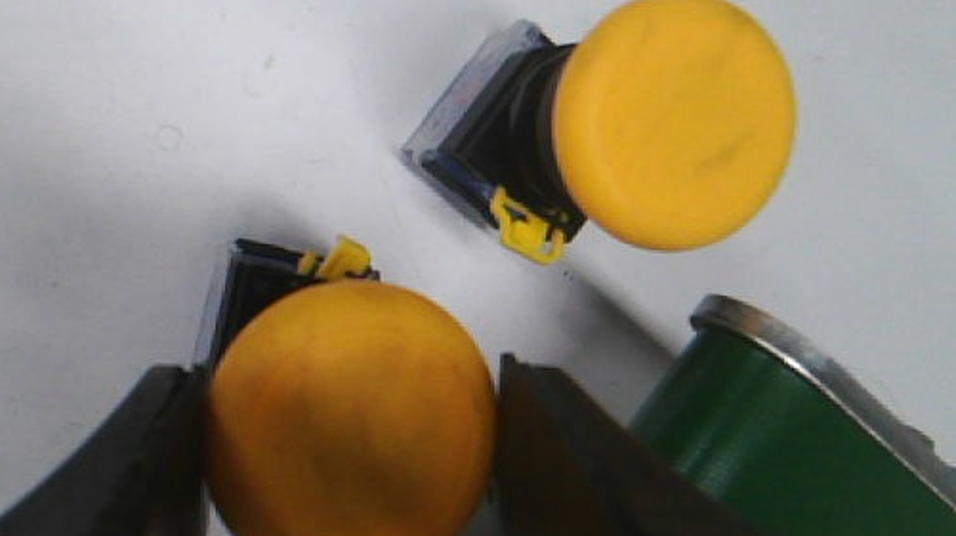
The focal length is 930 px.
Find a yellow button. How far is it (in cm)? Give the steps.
Location: (674, 105)
Endpoints: (552, 120), (794, 120)
Size in the image = 794 - 552 = 242 px
Physical size ≈ 3.8 cm
Depth = focal length * physical size / size in the image = 930 * 3.8 / 242 = 14.6 cm
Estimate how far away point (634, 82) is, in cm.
13.5
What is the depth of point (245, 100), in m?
0.194
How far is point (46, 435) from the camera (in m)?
0.189
